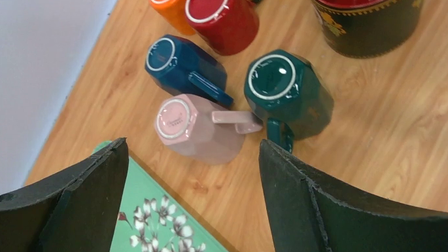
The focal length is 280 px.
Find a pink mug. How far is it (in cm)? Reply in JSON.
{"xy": [201, 129], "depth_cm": 32.0}
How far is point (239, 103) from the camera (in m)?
0.414
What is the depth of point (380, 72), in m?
0.325
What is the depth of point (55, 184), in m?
0.086
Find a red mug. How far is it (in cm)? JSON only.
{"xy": [222, 16], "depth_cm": 36.9}
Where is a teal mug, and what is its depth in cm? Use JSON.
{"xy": [289, 99], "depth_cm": 26.4}
